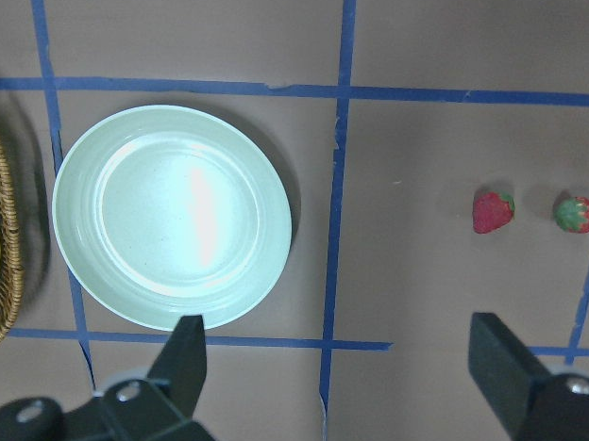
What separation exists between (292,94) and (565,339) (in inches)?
13.62

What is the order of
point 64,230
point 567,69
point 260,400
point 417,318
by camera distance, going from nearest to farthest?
1. point 567,69
2. point 64,230
3. point 417,318
4. point 260,400

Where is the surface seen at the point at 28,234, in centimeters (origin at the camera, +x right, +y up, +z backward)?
(-23.8, -1.2, -39.9)

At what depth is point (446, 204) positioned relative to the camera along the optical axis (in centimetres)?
37.8

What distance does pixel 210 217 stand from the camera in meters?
0.382

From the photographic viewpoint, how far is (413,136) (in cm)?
36.1

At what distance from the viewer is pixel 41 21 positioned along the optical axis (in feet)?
1.123

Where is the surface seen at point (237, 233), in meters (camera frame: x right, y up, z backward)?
(-0.050, -0.011, -0.385)

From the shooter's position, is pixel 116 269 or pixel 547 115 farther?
pixel 116 269

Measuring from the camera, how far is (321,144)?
14.38 inches

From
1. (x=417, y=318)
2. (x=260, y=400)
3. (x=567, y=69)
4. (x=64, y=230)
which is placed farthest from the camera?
(x=260, y=400)

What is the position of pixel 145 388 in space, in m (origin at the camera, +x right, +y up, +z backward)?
(-0.034, -0.039, -0.102)

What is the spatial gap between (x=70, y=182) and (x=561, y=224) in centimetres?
40.5

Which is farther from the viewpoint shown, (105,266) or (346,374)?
(346,374)

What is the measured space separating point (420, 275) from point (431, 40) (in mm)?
200

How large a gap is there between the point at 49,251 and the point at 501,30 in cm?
42.4

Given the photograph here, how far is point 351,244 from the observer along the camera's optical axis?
392 millimetres

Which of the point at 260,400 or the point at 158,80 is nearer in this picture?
the point at 158,80

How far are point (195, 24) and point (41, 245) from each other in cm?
23.9

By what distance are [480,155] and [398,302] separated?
5.92 inches

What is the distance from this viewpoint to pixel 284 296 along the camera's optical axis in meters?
0.411

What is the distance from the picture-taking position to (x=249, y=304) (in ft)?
1.282

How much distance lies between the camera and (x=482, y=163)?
36.6cm
